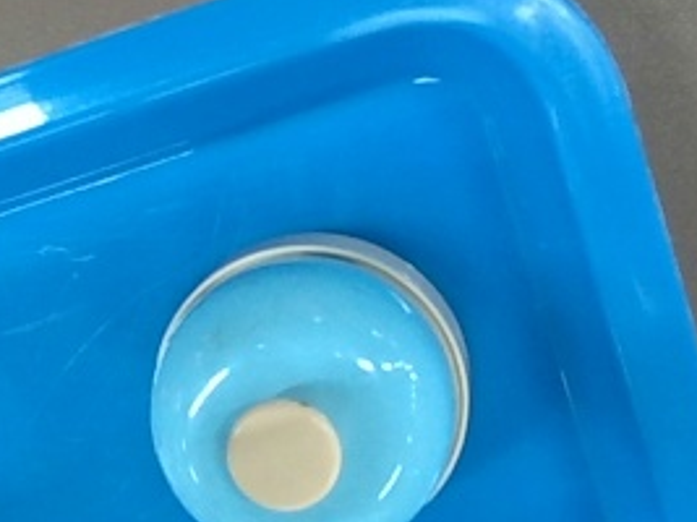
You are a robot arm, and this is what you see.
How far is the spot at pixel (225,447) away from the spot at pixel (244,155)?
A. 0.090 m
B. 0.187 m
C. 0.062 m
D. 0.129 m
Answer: C
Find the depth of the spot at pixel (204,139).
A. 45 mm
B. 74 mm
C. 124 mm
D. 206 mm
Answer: D
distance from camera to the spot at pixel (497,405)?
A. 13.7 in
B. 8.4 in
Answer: B
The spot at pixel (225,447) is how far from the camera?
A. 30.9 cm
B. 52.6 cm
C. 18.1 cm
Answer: C
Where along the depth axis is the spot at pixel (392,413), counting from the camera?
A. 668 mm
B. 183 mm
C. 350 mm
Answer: B
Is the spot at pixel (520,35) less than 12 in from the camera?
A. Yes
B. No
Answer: A
